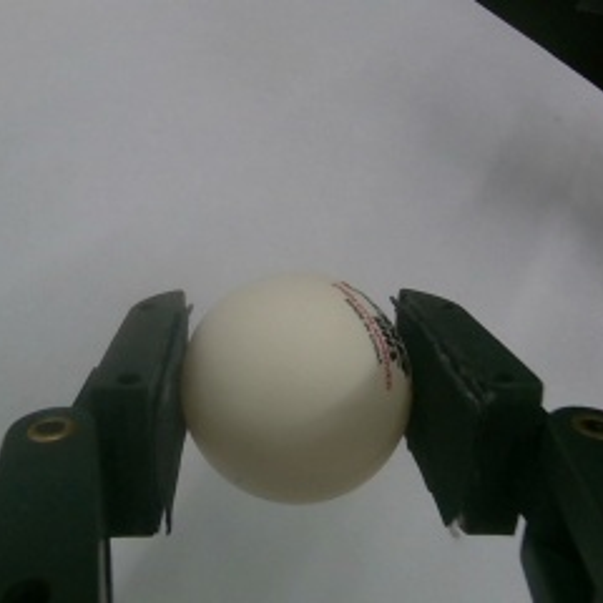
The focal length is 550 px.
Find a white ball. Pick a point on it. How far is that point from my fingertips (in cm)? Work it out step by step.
Where the fingertips would meet: at (285, 338), depth ≈ 11.4 cm
White ball: at (295, 393), depth ≈ 7.3 cm
Ahead = object depth − fingertip depth = 7.3 − 11.4 = -4.1 cm
Right of the fingertips ≈ -0.2 cm
Down from the fingertips ≈ 0.5 cm
Distance = √(ahead² + right² + down²) = √((-4.1)² + (-0.2)² + 0.5²) = 4.1 cm
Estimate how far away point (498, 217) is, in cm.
29.2
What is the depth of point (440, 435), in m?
0.07
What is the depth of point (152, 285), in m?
0.20
